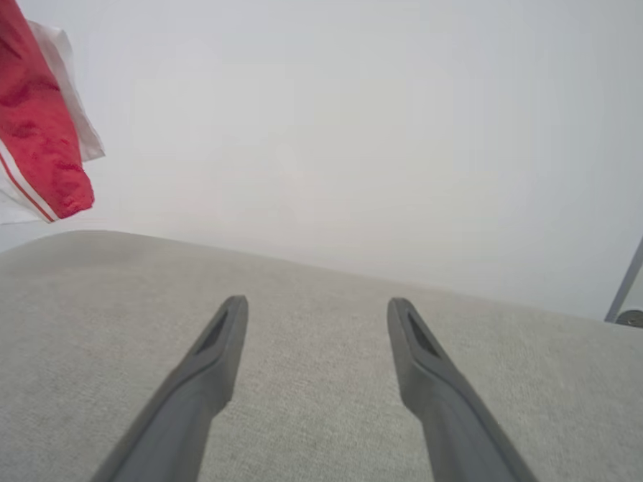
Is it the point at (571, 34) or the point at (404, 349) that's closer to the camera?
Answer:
The point at (404, 349).
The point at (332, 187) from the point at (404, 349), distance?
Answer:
21.7 inches.
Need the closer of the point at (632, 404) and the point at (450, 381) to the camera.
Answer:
The point at (450, 381).
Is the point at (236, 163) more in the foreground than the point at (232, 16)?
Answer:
No.
